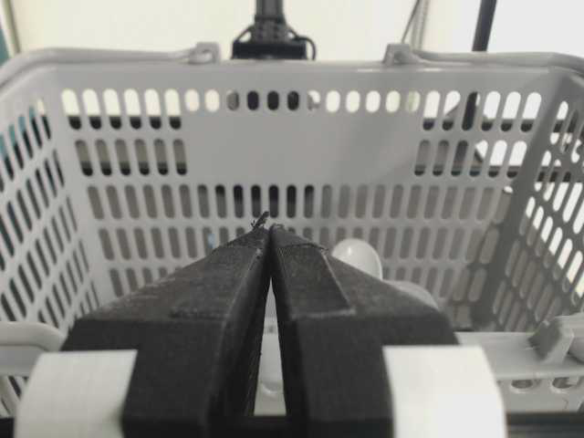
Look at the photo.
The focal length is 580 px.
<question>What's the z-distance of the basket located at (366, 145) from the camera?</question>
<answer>It's about 48.1 centimetres away.</answer>
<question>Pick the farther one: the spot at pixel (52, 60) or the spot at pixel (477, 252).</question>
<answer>The more distant is the spot at pixel (477, 252).</answer>
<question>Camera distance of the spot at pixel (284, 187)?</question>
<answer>Approximately 50.1 centimetres.</answer>
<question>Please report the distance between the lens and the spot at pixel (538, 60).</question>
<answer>Estimated at 43.0 centimetres.</answer>
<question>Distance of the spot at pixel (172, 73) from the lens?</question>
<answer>The camera is 42.3 centimetres from the spot at pixel (172, 73).</answer>
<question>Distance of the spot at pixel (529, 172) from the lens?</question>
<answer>49.1 centimetres or so.</answer>
